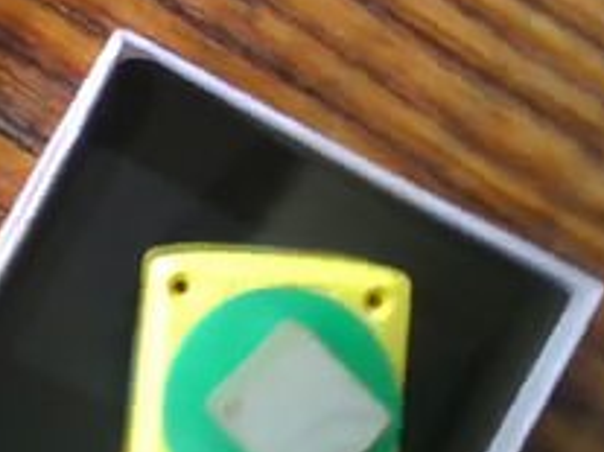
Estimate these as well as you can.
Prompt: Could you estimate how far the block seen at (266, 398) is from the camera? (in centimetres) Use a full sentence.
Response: The range from the camera to the block seen at (266, 398) is 29.4 cm.

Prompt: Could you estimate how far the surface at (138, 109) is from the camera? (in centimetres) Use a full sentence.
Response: The range from the camera to the surface at (138, 109) is 40.3 cm.

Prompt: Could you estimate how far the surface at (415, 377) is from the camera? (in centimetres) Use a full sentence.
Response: The range from the camera to the surface at (415, 377) is 41.2 cm.

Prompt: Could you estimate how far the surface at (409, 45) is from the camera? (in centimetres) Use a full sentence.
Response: The range from the camera to the surface at (409, 45) is 42.0 cm.

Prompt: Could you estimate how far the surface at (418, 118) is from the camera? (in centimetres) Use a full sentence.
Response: The range from the camera to the surface at (418, 118) is 42.1 cm.

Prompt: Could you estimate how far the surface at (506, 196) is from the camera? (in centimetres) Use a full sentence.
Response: The range from the camera to the surface at (506, 196) is 42.4 cm.

